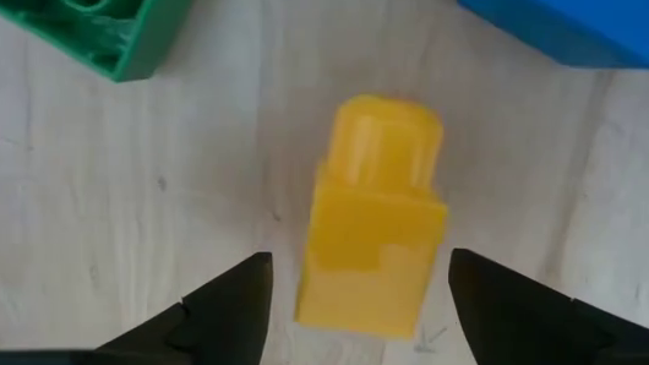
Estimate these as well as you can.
depth to pixel (307,174): 0.12 metres
direct distance the blue block at (577,12)–the yellow block at (372,221): 0.06 metres
the green block at (93,12) depth (from camera): 0.09 metres
pixel (404,266) vs pixel (293,162) nearer camera: pixel (404,266)
the blue block at (577,12) range from camera: 0.08 metres
the yellow block at (372,221) depth (from camera): 0.09 metres
farthest of pixel (178,98) and pixel (570,339): pixel (178,98)
distance from camera to pixel (484,6): 0.10 metres
